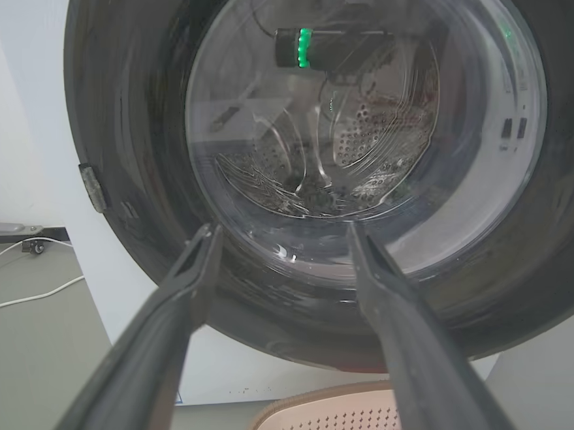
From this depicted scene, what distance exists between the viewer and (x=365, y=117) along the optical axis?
0.374 meters

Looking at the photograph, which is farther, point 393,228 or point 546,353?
point 546,353

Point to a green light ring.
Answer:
[303, 47]

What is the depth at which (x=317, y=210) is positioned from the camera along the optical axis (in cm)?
42.8

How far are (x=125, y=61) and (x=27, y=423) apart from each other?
0.671 m

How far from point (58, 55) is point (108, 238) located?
0.195 metres

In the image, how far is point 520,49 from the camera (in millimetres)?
299

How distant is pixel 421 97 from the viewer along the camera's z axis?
35.8 centimetres

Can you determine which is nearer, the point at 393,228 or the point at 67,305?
the point at 393,228

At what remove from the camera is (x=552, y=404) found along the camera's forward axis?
21.90 inches

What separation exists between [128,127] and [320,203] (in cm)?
24.0

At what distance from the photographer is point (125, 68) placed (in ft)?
0.887

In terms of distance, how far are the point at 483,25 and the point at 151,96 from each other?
1.062 feet

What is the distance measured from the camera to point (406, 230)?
0.414 metres

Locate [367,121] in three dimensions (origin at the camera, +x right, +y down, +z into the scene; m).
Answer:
(0.095, -0.112, 0.377)

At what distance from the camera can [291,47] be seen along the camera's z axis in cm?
32.4

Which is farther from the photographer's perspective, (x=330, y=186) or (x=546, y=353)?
(x=546, y=353)

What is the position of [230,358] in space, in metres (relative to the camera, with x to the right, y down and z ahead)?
(-0.086, 0.219, 0.488)
